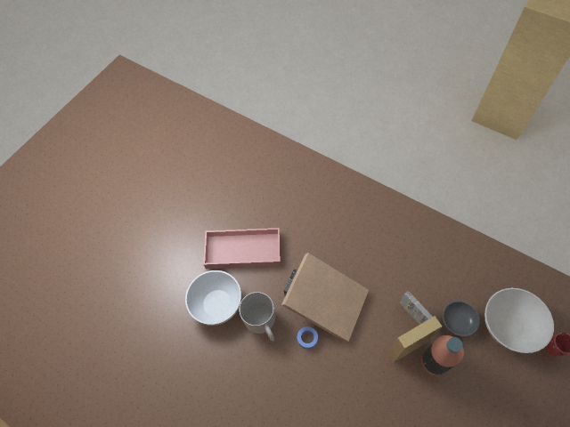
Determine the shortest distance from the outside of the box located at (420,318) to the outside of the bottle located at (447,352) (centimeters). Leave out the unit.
3.1
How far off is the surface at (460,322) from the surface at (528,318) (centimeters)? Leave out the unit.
16.5
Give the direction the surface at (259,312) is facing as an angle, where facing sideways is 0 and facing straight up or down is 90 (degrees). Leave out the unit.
90
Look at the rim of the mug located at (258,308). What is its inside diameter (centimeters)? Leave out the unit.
7.9
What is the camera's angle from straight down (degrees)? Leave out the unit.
28
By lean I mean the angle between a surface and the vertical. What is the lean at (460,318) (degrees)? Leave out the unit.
90
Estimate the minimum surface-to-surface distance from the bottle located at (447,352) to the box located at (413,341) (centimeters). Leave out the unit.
1.3
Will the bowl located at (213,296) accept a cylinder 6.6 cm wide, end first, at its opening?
yes
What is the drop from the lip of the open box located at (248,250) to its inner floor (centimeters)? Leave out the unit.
2.8
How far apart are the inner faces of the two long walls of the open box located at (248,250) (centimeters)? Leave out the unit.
9.0
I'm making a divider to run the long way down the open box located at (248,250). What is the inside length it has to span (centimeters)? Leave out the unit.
19.3
